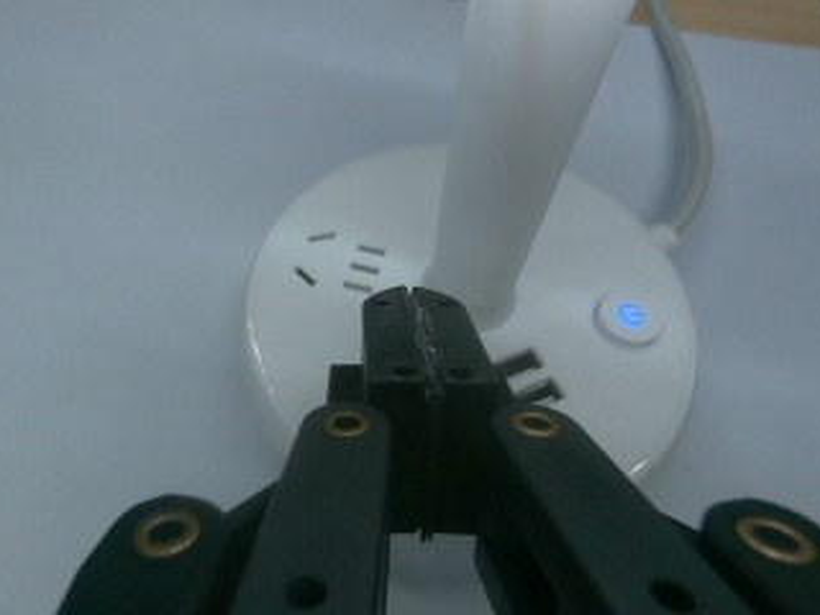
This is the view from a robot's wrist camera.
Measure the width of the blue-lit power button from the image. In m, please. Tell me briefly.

Maybe 0.016 m.

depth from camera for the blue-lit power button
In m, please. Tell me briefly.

Around 0.141 m.

